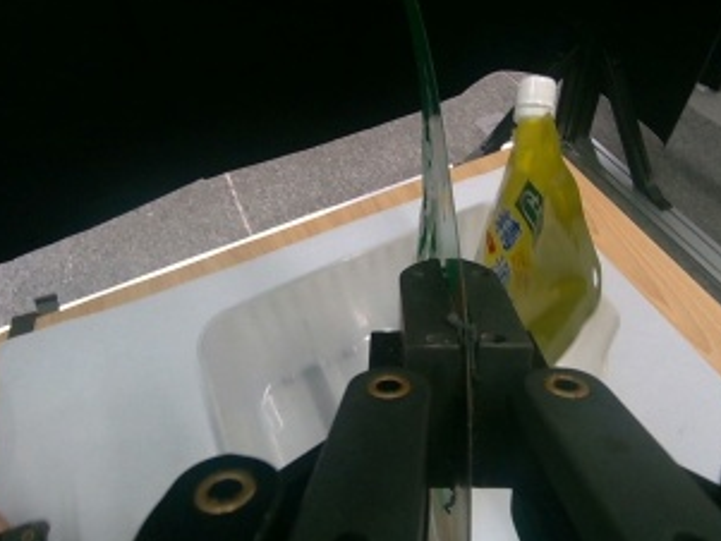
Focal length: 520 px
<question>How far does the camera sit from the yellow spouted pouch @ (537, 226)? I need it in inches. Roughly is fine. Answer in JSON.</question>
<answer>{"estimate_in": 10}</answer>
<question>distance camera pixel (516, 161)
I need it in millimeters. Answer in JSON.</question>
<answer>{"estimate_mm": 264}</answer>
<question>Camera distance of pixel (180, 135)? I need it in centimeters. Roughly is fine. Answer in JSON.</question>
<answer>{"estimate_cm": 121}</answer>
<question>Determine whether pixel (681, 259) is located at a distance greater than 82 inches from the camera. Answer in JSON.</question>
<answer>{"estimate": false}</answer>
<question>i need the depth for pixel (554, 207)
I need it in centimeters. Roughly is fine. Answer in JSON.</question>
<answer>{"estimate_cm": 24}</answer>
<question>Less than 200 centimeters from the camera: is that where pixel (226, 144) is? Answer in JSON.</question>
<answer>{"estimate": true}</answer>
